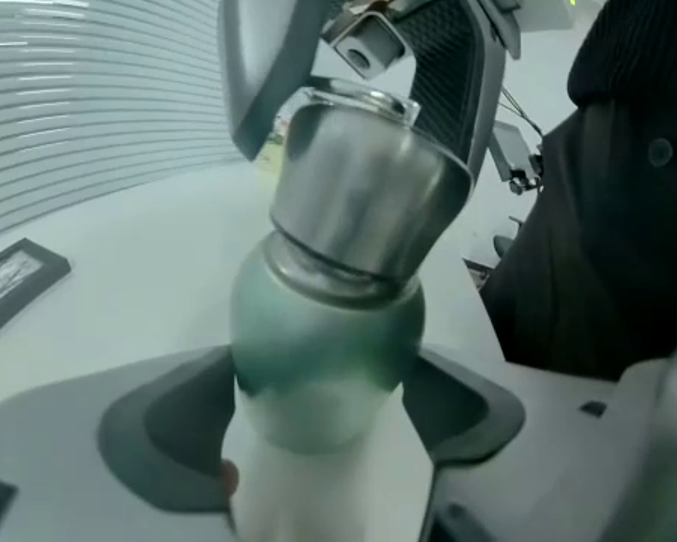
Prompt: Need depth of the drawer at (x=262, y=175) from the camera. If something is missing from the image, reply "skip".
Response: skip

Prompt: distance pixel (x=285, y=283) and pixel (x=143, y=204)
Response: 39.3 cm

Prompt: What's the z-distance of pixel (x=227, y=245) from the camera?
Response: 25.3 cm

Prompt: Is it more than 3.1 cm from the camera to the travel cup at (x=326, y=335)? (yes/no)
If something is missing from the image, reply "skip".
Response: yes

Prompt: Where in the image do you see the lid, and how far from the camera (in cm)? If something is missing from the image, reply "skip".
Response: (x=356, y=210), 4.4 cm

